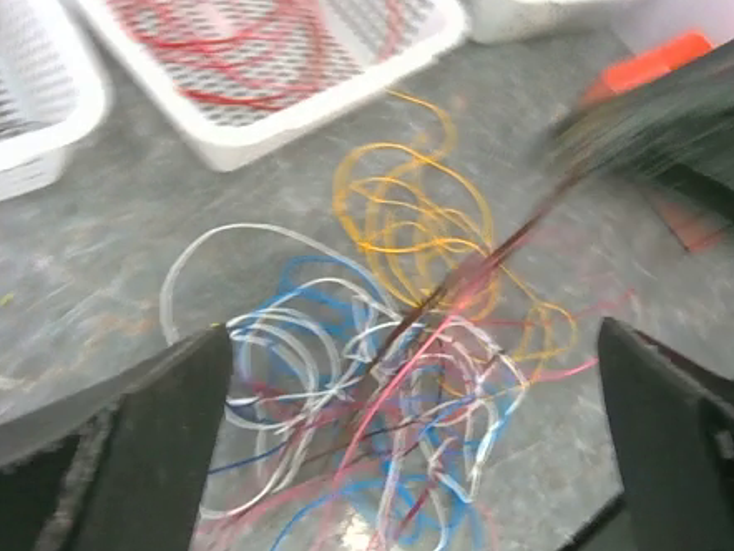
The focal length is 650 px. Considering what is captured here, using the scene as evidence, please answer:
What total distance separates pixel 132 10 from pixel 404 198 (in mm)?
286

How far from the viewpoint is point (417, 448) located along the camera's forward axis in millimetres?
477

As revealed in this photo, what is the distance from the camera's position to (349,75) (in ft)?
1.977

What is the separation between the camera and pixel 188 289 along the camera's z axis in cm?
48.7

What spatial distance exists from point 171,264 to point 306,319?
4.19 inches

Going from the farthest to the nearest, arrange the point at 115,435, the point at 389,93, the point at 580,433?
the point at 389,93, the point at 580,433, the point at 115,435

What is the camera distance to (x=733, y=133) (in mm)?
161

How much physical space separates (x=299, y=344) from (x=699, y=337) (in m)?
0.375

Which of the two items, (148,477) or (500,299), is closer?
(148,477)

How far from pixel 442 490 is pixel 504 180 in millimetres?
292

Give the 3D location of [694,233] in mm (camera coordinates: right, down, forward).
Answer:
(337, -43, 641)

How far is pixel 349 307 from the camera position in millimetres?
512

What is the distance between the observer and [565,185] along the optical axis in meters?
0.624

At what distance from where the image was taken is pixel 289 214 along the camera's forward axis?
535 millimetres

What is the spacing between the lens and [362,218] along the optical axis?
21.65 inches

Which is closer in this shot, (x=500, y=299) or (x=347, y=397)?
(x=347, y=397)

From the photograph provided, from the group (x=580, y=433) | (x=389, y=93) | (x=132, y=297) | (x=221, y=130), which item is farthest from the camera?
(x=389, y=93)

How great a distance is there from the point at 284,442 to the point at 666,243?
422 mm

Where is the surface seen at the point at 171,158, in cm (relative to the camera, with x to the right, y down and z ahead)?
(-15.4, -9.4, 52.9)

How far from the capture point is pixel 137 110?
1.769 feet

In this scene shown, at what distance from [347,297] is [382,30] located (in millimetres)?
254

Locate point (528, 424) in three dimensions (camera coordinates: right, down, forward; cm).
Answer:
(12.8, 11.7, 50.9)

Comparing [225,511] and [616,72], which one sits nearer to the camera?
[225,511]
